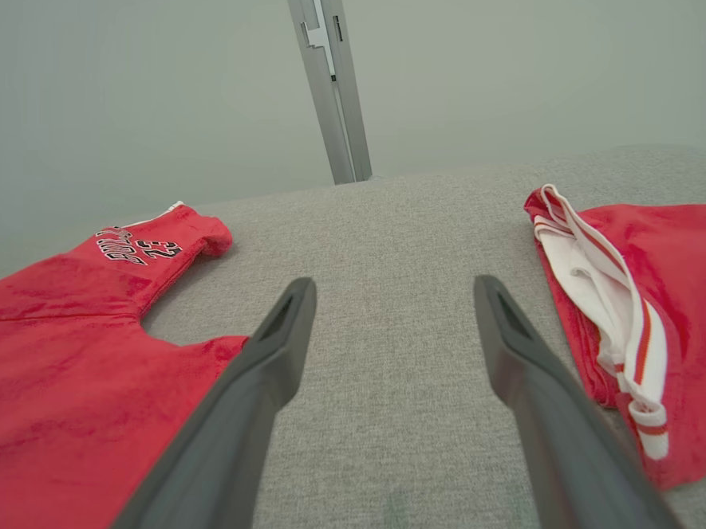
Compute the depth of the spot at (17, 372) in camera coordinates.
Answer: About 223 mm.
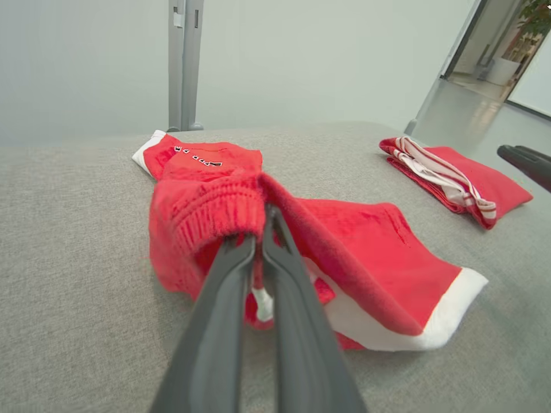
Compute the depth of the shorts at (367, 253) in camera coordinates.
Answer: About 269 mm.
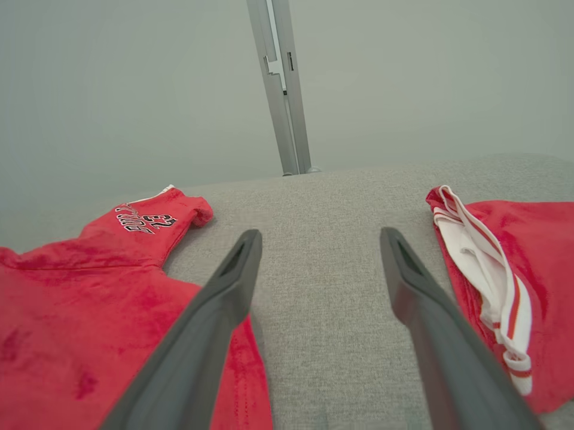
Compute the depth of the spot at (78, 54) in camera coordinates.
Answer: About 650 mm.
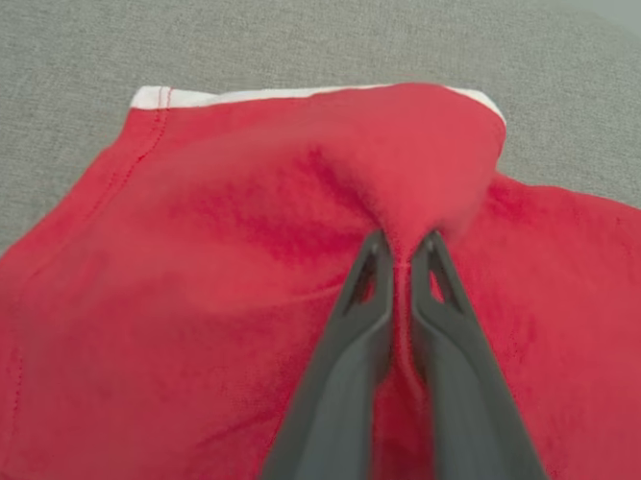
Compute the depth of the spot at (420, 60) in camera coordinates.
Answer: About 280 mm.
